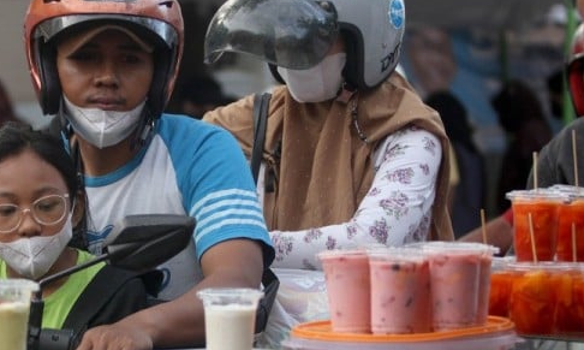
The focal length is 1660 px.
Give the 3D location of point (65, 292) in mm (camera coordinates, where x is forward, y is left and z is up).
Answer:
(4023, 552, -287)

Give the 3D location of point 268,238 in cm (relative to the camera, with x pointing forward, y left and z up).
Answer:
(416, 6, -16)

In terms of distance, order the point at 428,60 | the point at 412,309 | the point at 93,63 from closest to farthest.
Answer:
the point at 412,309
the point at 93,63
the point at 428,60

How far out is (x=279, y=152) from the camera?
4928 mm

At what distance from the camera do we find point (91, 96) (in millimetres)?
4242

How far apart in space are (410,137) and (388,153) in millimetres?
76

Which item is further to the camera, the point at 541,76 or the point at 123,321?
the point at 541,76

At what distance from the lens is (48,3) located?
168 inches

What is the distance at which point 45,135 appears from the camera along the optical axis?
4.21m

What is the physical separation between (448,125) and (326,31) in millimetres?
6643

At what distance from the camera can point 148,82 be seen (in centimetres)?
431

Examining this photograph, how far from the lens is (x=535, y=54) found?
13821mm

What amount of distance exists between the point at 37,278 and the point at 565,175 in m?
1.75

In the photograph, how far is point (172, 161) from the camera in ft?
14.1

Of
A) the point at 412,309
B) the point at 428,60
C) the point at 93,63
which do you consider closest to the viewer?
the point at 412,309

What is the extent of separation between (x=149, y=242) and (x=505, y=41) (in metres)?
10.2

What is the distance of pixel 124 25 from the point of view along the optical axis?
13.9ft

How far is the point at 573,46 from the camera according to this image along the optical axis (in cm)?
631

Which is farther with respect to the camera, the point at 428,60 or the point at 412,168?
the point at 428,60

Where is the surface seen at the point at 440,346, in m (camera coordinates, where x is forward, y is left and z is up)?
(3.51, -0.31, -0.36)

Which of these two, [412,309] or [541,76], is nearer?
[412,309]

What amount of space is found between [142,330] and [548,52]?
34.2 feet

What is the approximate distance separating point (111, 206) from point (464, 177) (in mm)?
6860
